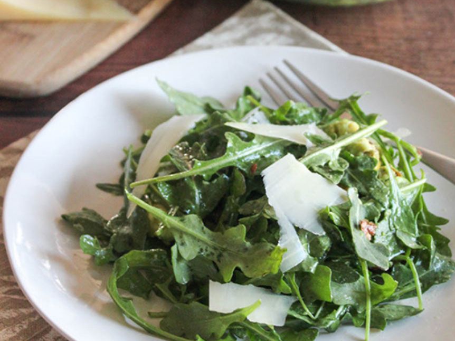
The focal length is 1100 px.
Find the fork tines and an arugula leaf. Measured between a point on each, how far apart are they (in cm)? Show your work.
Fork tines: at (295, 87), depth ≈ 58.4 cm
Arugula leaf: at (218, 245), depth ≈ 46.6 cm
Gap in the image plane ≈ 8.0 cm
Depth gap = 58.4 − 46.6 = 11.8 cm
Total distance = √(gap in the image plane² + depth gap²) = √(8.0² + 11.8²) = 14.3 cm
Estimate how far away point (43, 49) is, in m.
0.682
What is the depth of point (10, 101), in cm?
65.3
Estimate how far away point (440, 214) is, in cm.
52.3
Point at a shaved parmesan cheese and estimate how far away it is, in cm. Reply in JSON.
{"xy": [297, 202], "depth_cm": 46.9}
